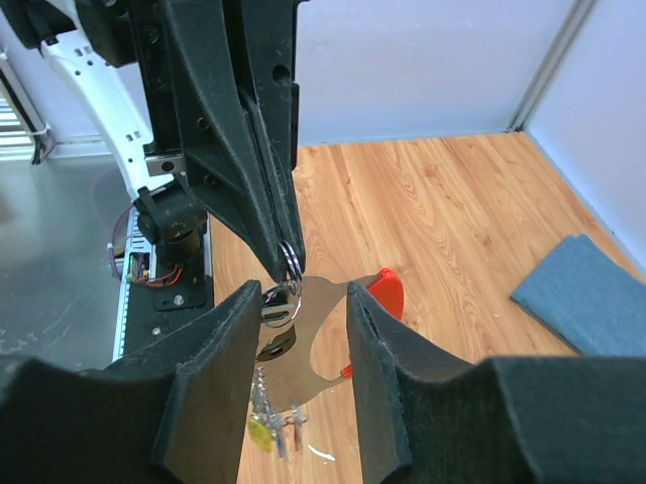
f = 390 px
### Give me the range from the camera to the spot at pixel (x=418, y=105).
85.6 cm

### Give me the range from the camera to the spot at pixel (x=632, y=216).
69.9 cm

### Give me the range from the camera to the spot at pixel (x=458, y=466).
4.2 cm

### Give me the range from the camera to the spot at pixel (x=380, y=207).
71.2 cm

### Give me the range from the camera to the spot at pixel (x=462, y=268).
64.0 cm

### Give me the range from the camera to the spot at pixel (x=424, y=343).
8.8 cm

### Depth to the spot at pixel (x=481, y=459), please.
3.6 cm

